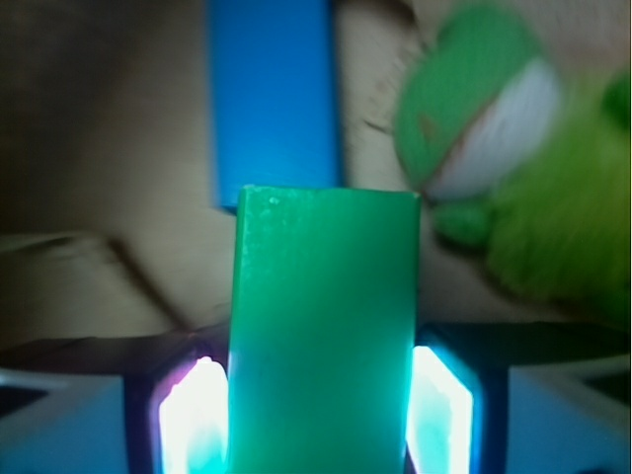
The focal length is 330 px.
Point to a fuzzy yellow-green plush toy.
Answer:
[533,168]

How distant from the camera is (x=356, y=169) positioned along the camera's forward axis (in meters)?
0.099

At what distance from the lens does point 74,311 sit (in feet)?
0.343

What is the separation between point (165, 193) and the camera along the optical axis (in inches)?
4.35

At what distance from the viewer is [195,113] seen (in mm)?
112

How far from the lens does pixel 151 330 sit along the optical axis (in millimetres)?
106

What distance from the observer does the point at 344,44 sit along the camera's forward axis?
103 mm

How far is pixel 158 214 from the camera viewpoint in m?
0.110

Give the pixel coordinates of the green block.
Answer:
[324, 336]

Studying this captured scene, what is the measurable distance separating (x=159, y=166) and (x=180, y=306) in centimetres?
4.9

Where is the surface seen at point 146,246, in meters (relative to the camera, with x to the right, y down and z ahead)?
(-0.052, 0.002, 0.109)

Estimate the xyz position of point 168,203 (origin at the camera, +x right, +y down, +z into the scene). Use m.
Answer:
(-0.045, -0.013, 0.110)

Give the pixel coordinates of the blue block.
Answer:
[272,100]

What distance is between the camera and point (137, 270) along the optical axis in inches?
4.27
